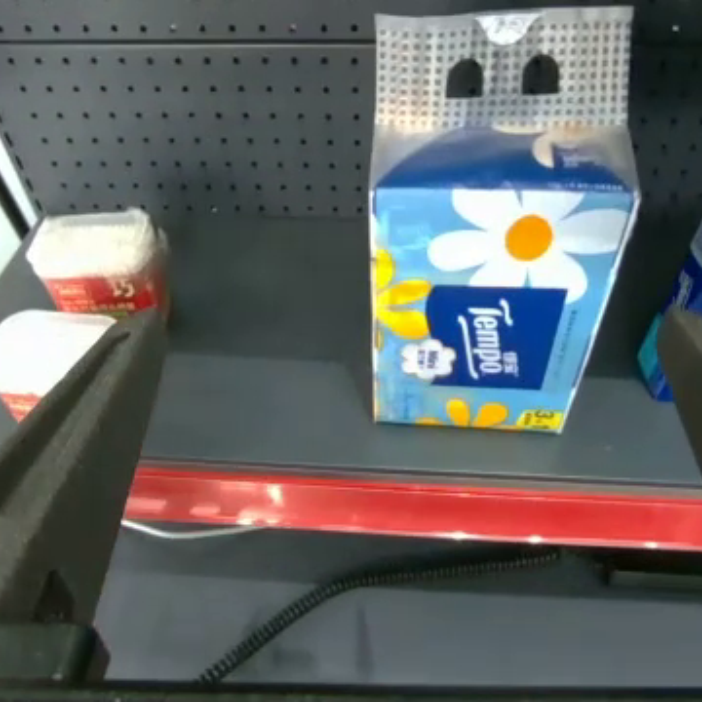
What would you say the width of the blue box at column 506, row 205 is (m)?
0.132 meters
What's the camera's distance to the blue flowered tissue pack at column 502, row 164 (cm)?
32.5 centimeters
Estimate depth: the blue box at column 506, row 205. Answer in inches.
12.8 inches
